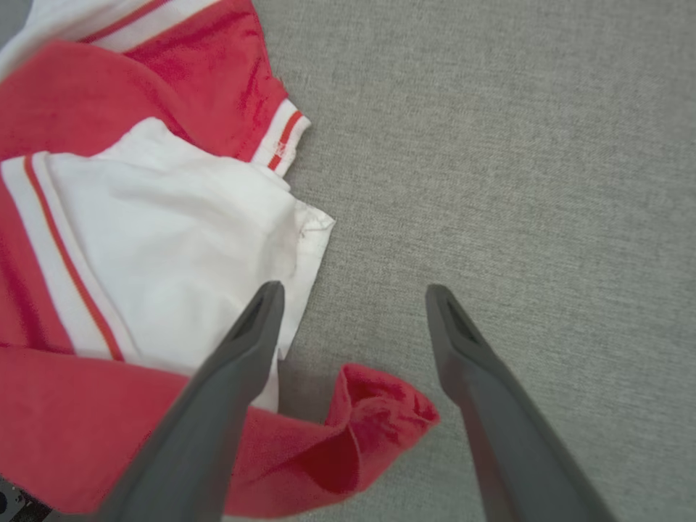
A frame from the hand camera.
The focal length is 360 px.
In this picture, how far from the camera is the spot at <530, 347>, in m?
approximately 0.141 meters
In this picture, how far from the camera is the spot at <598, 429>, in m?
approximately 0.136 meters
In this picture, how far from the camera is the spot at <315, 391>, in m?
approximately 0.151 meters
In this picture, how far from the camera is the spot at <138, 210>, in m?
approximately 0.133 meters
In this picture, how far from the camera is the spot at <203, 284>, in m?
approximately 0.131 meters
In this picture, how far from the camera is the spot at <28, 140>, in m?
approximately 0.139 meters
